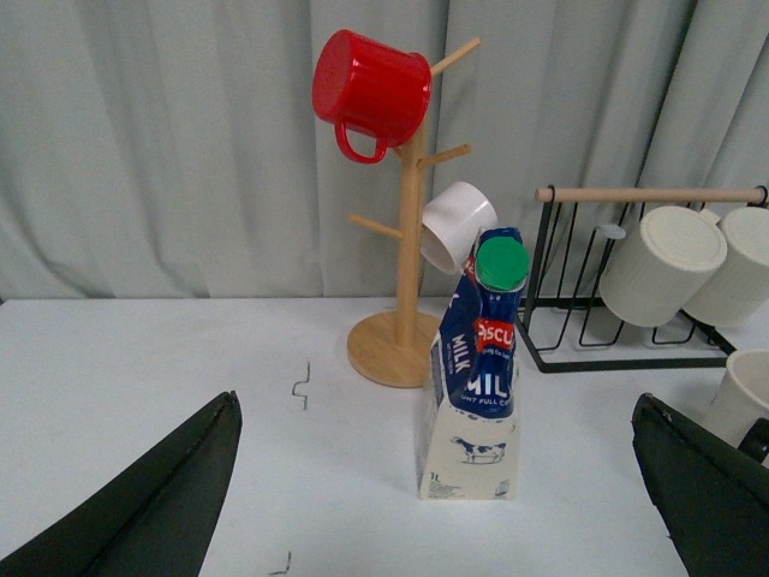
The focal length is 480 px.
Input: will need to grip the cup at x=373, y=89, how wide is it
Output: Approx. 3.5 inches
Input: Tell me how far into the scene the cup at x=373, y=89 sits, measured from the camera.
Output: Approx. 13.1 inches
